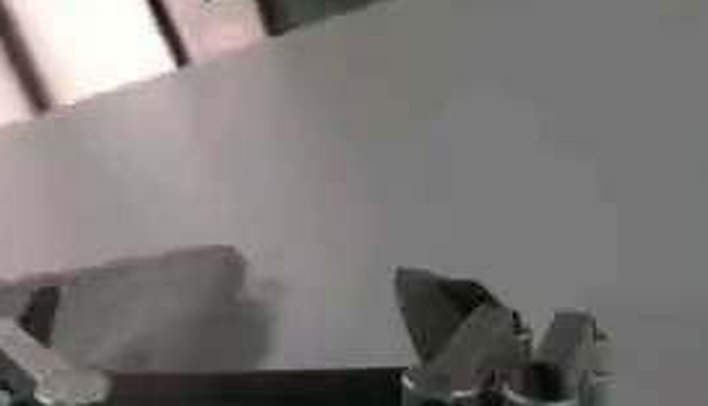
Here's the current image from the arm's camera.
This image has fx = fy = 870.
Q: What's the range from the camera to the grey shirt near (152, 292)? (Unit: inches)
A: 14.9in
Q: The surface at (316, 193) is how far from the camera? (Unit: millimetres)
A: 406mm
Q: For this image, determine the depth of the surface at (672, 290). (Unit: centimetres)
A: 28.2cm
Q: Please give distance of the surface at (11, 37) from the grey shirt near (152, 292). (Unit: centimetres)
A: 172.2cm
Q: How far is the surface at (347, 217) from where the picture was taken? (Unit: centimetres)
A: 37.8cm
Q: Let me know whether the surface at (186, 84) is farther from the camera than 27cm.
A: yes
